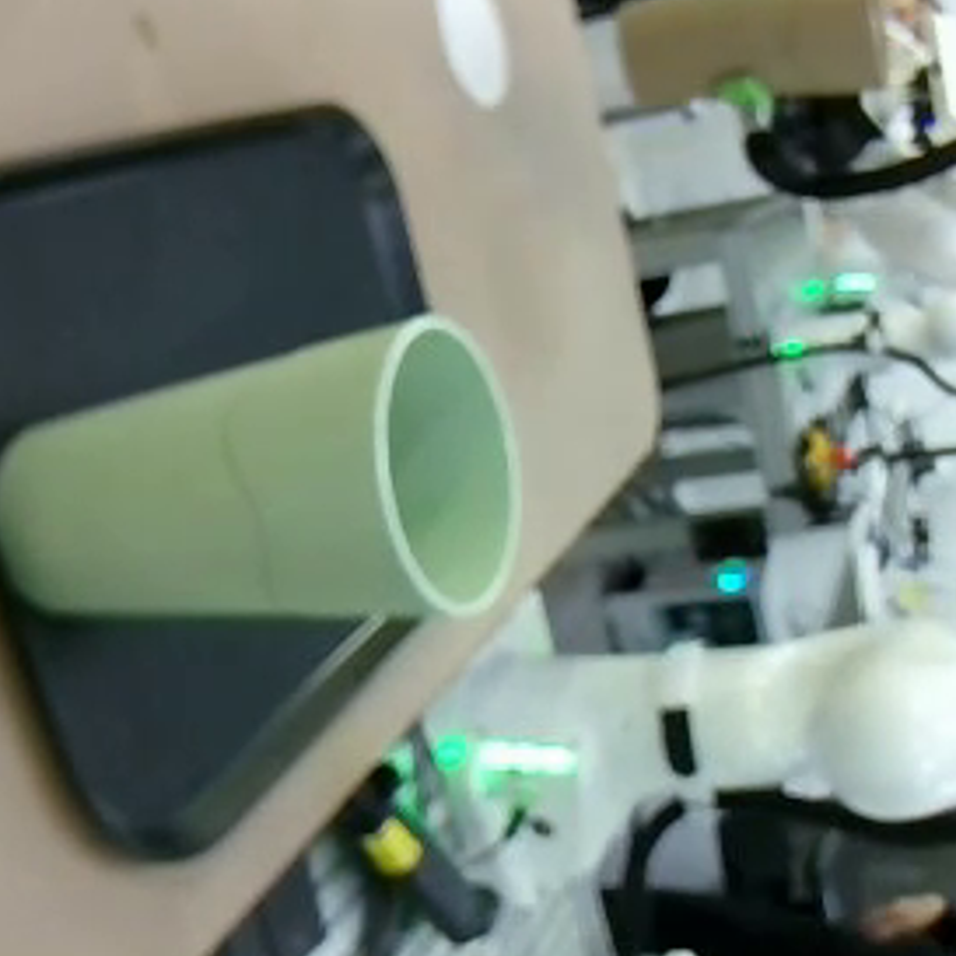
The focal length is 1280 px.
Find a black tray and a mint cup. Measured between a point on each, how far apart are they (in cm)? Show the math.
Black tray: pixel (89, 278), depth ≈ 45.3 cm
Mint cup: pixel (323, 481), depth ≈ 33.2 cm
Gap in the image plane ≈ 13.6 cm
Depth gap = 45.3 - 33.2 = 12.1 cm
Total distance = √(gap in the image plane² + depth gap²) = √(13.6² + 12.1²) = 18.2 cm
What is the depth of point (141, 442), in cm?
37.0
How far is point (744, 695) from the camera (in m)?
0.940
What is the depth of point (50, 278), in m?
0.435
